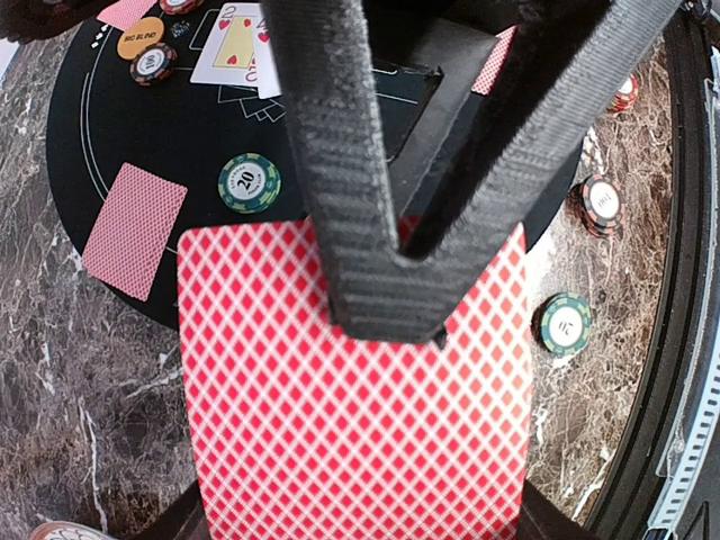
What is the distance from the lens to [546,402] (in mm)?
242

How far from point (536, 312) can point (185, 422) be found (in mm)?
261

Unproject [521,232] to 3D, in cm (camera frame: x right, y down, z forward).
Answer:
(3.0, -0.7, 6.3)

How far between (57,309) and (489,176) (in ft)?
1.103

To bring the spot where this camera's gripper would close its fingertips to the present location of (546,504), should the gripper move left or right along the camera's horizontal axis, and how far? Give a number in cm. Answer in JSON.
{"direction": "right", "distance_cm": 3.7}

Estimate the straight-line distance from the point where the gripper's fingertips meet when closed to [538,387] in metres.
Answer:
0.201

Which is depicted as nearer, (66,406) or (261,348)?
(261,348)

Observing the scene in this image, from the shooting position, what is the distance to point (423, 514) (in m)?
0.061

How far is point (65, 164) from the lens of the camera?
263mm

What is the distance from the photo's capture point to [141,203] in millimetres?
258

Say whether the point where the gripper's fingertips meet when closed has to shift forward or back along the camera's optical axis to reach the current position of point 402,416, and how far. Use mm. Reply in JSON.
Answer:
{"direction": "back", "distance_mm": 30}

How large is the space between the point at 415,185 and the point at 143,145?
24.6 centimetres

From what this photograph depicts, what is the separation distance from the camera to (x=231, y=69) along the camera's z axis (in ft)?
0.870

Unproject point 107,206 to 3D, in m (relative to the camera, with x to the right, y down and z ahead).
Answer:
(-0.190, -0.051, 0.258)

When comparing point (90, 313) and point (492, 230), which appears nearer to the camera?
point (492, 230)

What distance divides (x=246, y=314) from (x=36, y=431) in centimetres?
35.0

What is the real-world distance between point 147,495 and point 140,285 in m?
0.169

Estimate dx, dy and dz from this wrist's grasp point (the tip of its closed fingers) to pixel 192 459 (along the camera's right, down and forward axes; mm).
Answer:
(-118, 84, 152)

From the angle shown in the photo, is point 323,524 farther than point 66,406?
No

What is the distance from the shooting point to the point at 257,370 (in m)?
0.064

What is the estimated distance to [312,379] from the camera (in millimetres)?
64

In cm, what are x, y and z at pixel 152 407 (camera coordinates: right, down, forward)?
(-14.6, 10.1, 24.8)

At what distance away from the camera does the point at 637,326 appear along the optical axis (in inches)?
9.58

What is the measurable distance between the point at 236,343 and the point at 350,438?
2.6cm

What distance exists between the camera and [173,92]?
0.869 ft
